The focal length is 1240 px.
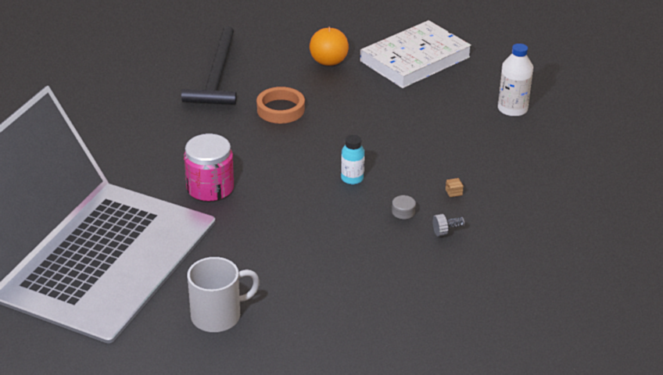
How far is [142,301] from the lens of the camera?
2.066 meters

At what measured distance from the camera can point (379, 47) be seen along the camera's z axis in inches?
105.54

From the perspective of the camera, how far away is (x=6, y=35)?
276.1 cm

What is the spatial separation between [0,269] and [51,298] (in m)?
0.103

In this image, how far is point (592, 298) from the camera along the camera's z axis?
210.2 cm

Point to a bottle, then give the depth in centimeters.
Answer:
(515, 82), 248.3 centimeters

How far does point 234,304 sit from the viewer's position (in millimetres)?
2014

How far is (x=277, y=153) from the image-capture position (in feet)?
7.940

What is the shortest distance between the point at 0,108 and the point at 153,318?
72.2cm

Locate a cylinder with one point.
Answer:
(403, 207)

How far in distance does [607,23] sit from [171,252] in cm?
122.9

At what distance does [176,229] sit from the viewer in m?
2.215

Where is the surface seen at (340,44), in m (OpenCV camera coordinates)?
(0.019, -0.303, 2.632)

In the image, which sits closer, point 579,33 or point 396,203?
point 396,203

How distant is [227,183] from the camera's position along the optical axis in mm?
2289

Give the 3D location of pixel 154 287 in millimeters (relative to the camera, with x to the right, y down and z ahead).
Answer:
(-299, 169, 2092)

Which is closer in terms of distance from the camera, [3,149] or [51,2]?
[3,149]

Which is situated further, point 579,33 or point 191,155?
point 579,33

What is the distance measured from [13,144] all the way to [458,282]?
806 millimetres
